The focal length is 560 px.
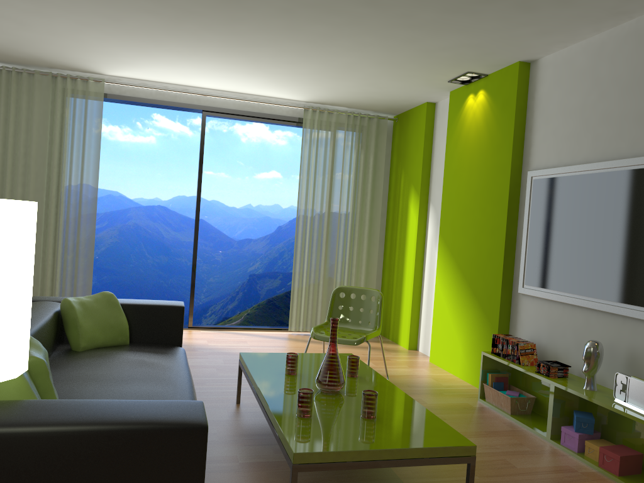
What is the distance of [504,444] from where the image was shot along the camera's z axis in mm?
3384

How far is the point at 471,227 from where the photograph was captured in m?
4.87

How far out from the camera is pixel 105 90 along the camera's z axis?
19.2 ft

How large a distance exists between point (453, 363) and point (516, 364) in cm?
116

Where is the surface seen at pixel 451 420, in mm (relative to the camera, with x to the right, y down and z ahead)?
(875, 1206, 3758)

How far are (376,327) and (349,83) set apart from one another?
7.84 feet

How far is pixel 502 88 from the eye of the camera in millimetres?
4539

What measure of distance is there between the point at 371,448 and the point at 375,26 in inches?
110

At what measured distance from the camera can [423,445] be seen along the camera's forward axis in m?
2.35

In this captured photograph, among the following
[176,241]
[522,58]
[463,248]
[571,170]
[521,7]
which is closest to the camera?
[521,7]

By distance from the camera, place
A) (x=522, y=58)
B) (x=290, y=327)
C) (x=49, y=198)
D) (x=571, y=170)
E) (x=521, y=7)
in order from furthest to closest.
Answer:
(x=290, y=327), (x=49, y=198), (x=522, y=58), (x=571, y=170), (x=521, y=7)

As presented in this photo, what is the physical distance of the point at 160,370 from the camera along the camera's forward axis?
10.3ft

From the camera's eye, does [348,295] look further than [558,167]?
Yes

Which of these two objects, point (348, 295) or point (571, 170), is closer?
point (571, 170)

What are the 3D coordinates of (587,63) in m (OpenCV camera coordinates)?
(1.79, -1.20, 3.76)

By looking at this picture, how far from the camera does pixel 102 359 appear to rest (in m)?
3.21

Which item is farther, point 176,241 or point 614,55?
point 176,241

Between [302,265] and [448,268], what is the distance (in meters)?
1.85

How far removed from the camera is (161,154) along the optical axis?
1193cm

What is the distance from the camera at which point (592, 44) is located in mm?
3727

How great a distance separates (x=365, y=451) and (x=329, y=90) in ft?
13.8

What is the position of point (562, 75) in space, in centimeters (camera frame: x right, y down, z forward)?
(172, -119, 399)

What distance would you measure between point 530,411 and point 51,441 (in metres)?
3.33
